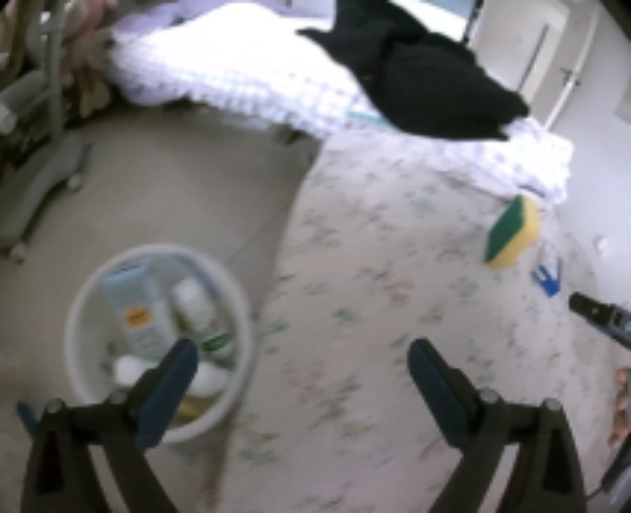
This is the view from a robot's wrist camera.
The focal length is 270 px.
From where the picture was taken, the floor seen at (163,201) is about 25.8 inches away.
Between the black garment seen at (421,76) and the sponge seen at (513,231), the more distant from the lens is the black garment.
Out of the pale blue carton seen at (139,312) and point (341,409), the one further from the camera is the pale blue carton seen at (139,312).
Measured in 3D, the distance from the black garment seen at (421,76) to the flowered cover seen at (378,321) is 16.1 inches.
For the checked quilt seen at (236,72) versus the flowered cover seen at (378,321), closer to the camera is the flowered cover.
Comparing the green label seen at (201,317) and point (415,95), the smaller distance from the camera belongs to the green label seen at (201,317).
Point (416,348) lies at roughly 3.8 inches from the camera.
